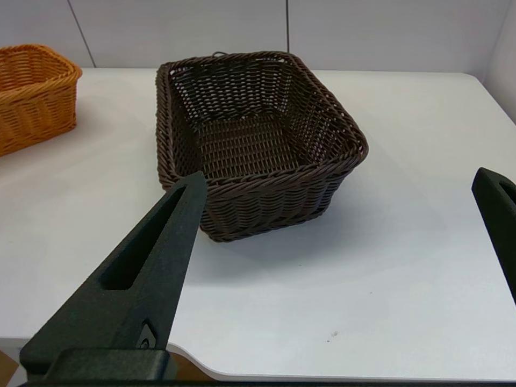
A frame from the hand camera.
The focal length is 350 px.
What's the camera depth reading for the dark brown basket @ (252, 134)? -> 51.6 centimetres.
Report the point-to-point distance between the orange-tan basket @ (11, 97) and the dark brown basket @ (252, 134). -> 31.2 centimetres.
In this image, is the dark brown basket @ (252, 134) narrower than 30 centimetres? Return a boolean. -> True
